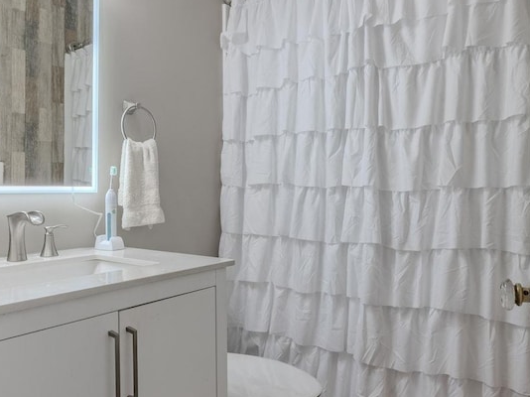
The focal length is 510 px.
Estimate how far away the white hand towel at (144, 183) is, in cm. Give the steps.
Endpoints: (129, 137), (139, 227)
Actual span ≈ 32.4 cm
Span in pixels = sqrt((139 - 129)^2 + (227 - 137)^2) = 91 px
Depth = focal length * actual span / span in pixels = 510 * 32.4 / 91 = 181.6 cm
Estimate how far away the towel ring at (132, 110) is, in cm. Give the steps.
Endpoints: (125, 101), (125, 139)
Actual span ≈ 13.8 cm
Span in pixels = 139 - 101 = 38 px
Depth = focal length * actual span / span in pixels = 510 * 13.8 / 38 = 185.2 cm
